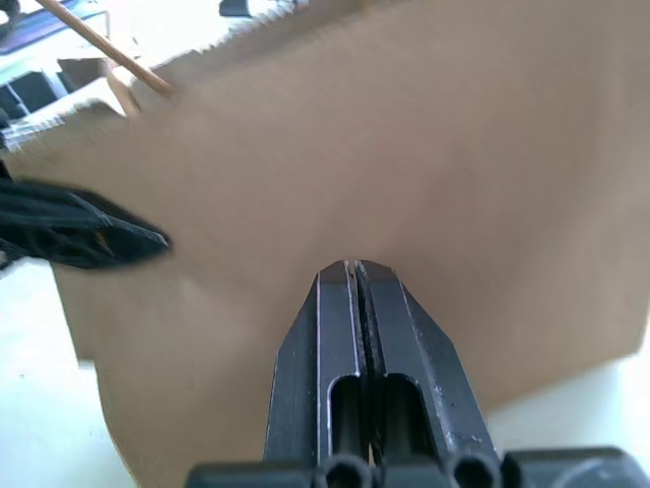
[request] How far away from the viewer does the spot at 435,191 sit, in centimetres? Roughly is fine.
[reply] 10 centimetres
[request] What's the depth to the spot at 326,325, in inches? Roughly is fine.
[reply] 3 inches
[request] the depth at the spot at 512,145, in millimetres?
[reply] 97 millimetres
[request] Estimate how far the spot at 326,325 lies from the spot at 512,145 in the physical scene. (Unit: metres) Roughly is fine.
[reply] 0.07 metres
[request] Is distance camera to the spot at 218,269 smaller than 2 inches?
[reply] no
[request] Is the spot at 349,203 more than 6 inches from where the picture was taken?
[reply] no
